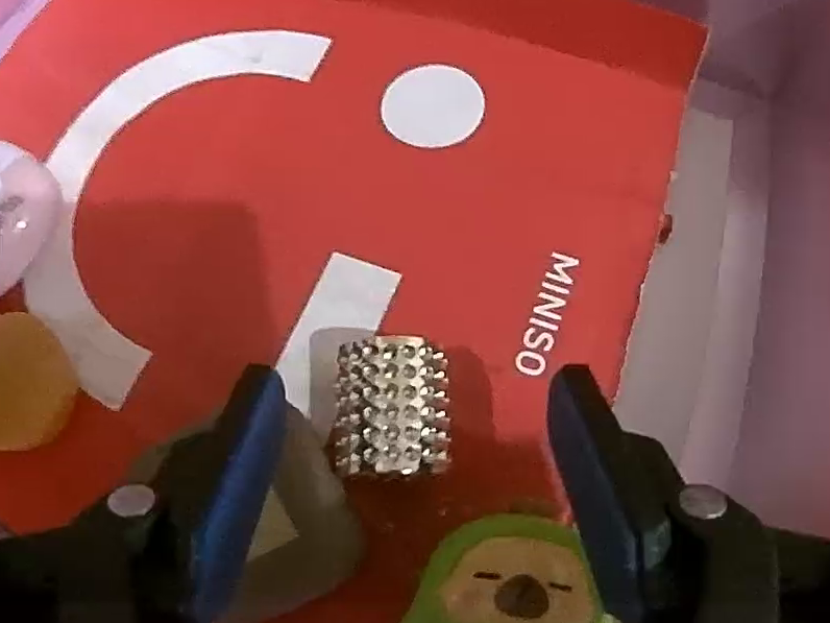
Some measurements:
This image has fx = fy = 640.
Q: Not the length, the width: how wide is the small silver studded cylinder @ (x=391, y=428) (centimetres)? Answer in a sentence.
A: The breadth of the small silver studded cylinder @ (x=391, y=428) is about 2.4 cm.
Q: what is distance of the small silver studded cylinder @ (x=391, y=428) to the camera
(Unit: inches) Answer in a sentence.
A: Relative to the camera, the small silver studded cylinder @ (x=391, y=428) sits at a depth of 5.0 in.
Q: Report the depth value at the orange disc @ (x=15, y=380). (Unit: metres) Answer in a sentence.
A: From where the picture was taken, the orange disc @ (x=15, y=380) is about 0.138 m away.
